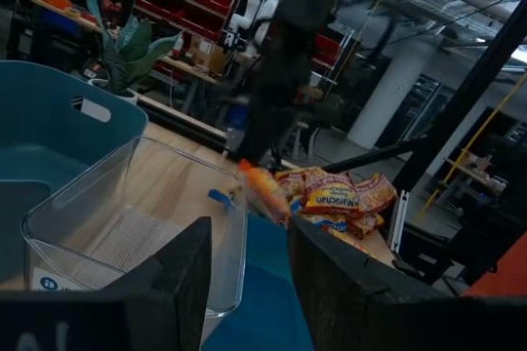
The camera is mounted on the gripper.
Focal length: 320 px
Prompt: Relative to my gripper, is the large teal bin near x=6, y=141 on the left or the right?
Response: Left.

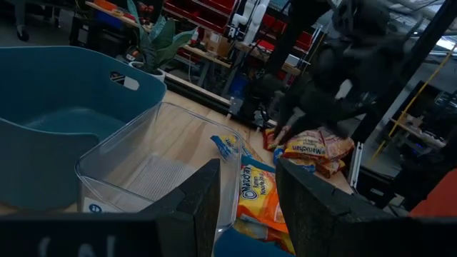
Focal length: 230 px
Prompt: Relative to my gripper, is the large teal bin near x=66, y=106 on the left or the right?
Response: Left.

